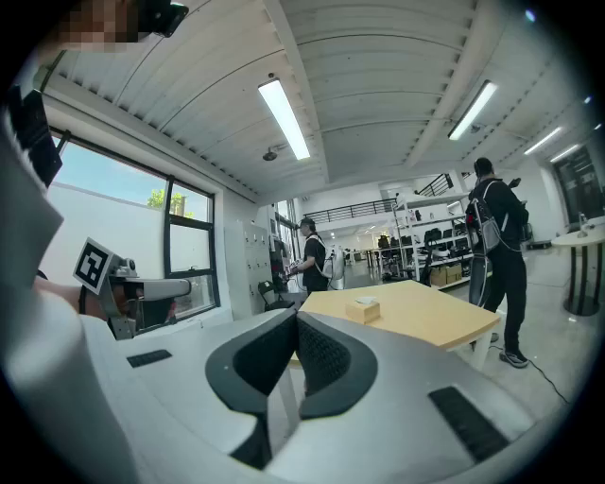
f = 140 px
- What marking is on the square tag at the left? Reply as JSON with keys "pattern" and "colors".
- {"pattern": "blocky square code marker", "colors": ["black", "white"]}
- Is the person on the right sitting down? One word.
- No
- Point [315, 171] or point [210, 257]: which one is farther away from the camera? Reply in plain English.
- Point [315, 171], it's more distant.
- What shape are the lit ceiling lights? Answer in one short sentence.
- The lit ceiling lights are long, narrow rectangles.
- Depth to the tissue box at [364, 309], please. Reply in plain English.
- Its depth is about 61 cm.
